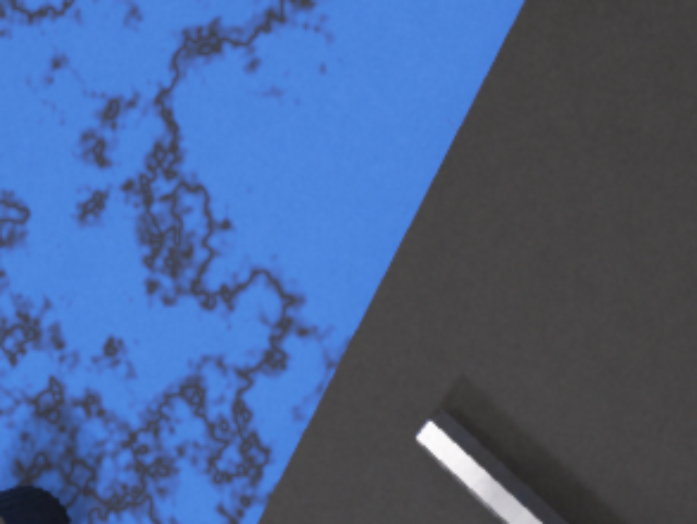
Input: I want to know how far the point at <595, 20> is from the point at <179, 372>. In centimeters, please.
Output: approximately 10.5 centimeters
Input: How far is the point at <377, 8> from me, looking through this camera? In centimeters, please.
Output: approximately 18.1 centimeters
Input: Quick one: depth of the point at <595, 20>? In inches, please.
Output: approximately 6.4 inches
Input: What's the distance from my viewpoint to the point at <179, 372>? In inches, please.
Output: approximately 7.7 inches
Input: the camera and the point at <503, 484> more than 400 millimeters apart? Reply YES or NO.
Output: NO
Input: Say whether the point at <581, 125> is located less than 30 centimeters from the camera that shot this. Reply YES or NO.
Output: YES
